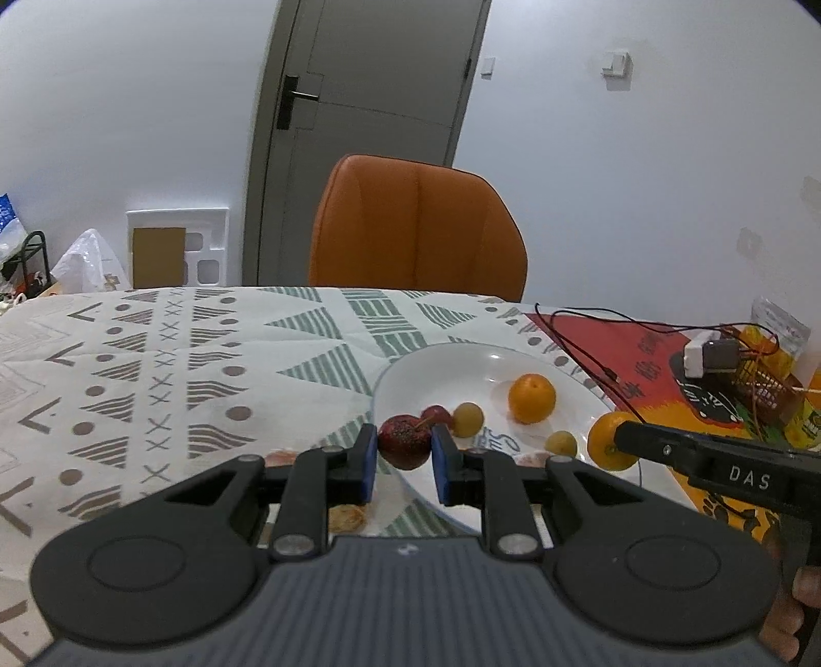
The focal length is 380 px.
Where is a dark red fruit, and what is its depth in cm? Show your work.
Position in the image: (403, 440)
Opposite edges: (404, 414), (404, 469)
Size in the image = 469 - 414 = 55 px
True size ≈ 2.2 cm
Depth = focal length * true size / size in the image = 380 * 2.2 / 55 = 15.2 cm
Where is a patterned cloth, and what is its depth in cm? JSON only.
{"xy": [126, 394], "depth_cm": 23.5}
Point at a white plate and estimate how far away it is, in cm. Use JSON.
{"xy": [449, 373], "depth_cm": 31.9}
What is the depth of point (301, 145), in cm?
137.0
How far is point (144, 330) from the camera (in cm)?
30.9
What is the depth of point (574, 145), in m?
0.970
